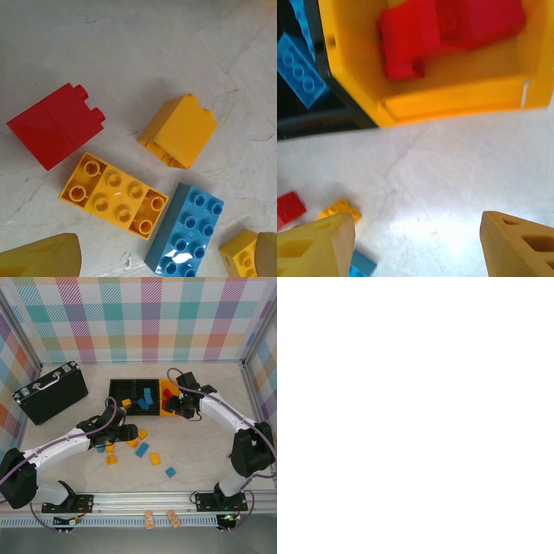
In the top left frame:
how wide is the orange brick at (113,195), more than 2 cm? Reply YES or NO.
YES
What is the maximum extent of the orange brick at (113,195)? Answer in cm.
6.3
